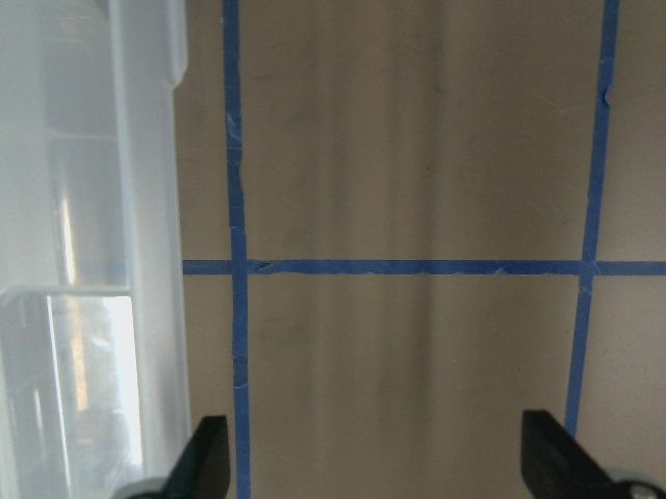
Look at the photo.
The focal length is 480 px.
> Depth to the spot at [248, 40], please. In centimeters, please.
Its depth is about 29.6cm.
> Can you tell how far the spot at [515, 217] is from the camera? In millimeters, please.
Estimated at 324mm.
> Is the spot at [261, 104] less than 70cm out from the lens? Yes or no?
yes
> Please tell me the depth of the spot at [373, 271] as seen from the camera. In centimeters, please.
32.6cm from the camera.
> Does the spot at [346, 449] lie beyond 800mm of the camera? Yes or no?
no
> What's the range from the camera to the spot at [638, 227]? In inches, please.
13.0in or so.
